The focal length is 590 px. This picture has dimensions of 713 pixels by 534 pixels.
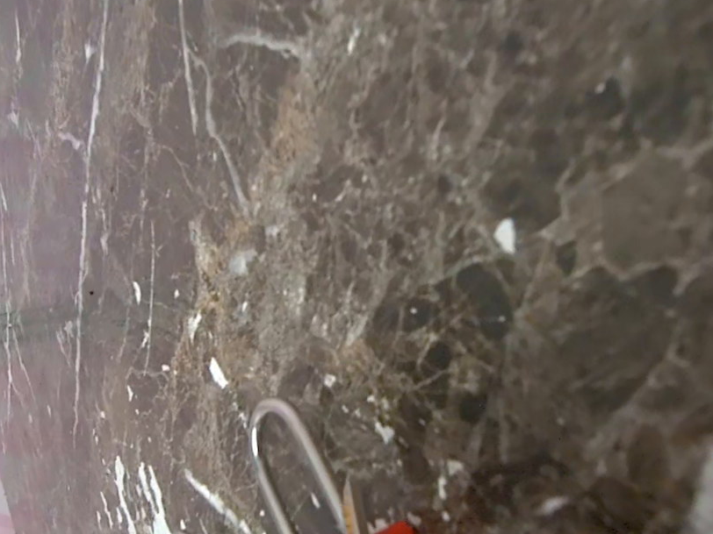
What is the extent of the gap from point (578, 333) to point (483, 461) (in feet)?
0.103

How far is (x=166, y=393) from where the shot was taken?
9.03 inches

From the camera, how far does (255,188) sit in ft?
0.516

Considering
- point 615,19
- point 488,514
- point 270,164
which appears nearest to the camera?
point 615,19

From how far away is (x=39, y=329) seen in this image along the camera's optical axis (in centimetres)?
40.2

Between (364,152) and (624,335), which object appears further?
(364,152)

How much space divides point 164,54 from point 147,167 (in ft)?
0.129

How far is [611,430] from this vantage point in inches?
3.33

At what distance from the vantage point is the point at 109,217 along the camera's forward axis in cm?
25.5

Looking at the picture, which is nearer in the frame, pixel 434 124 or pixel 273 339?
pixel 434 124

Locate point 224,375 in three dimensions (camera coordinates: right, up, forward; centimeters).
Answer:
(-4.1, -3.3, 18.7)

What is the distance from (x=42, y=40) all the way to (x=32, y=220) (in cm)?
11.5

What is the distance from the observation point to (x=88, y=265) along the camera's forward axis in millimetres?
288

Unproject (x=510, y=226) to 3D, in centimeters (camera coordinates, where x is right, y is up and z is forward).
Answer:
(2.5, 0.6, 9.6)

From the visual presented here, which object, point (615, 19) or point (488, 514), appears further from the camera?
point (488, 514)

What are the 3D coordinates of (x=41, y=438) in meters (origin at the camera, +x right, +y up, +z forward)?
(-0.240, -0.125, 0.454)

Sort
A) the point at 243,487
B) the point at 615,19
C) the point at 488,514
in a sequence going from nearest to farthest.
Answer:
the point at 615,19
the point at 488,514
the point at 243,487

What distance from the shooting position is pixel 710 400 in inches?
2.89

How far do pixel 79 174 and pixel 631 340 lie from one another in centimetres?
26.2

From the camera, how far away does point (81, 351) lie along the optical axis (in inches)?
12.68

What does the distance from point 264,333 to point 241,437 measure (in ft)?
0.129

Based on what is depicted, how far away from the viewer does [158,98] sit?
0.199m

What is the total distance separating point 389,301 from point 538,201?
40 millimetres
